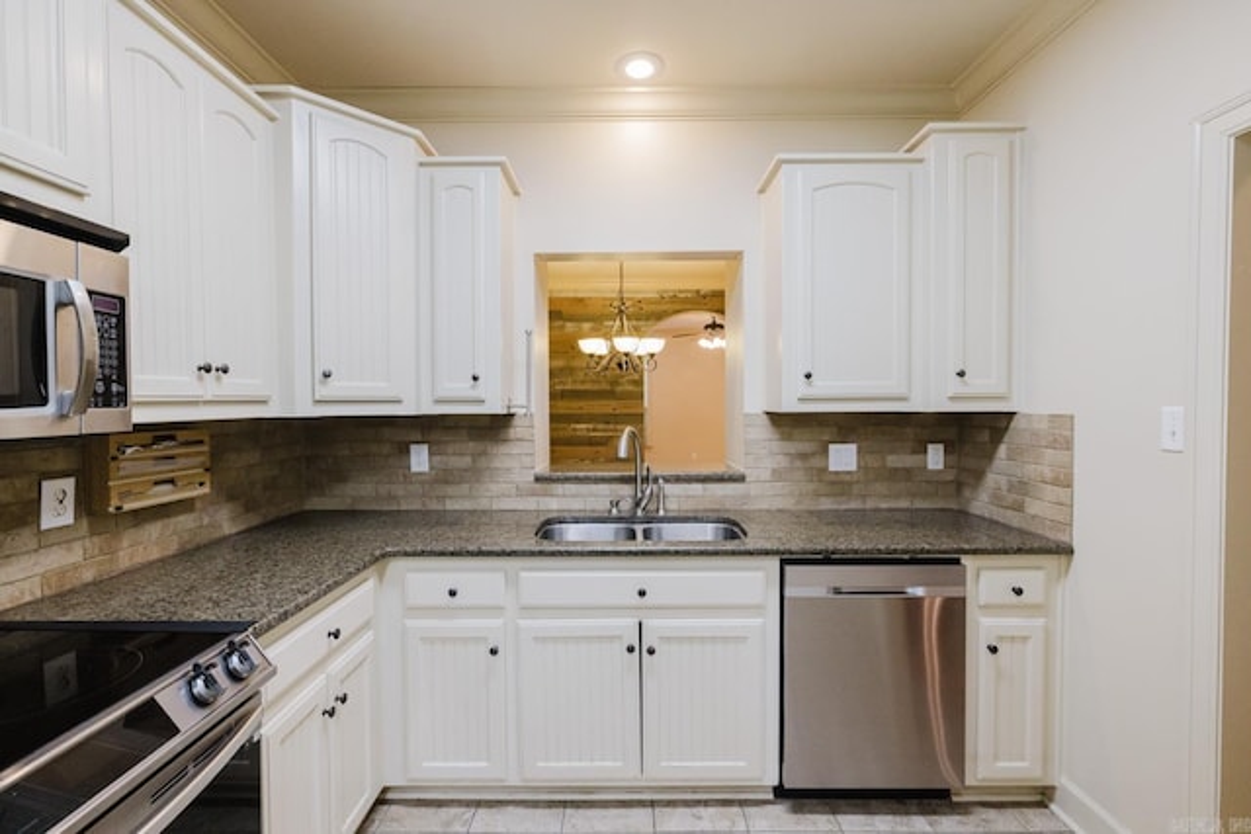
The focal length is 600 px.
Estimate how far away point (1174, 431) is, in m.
1.594
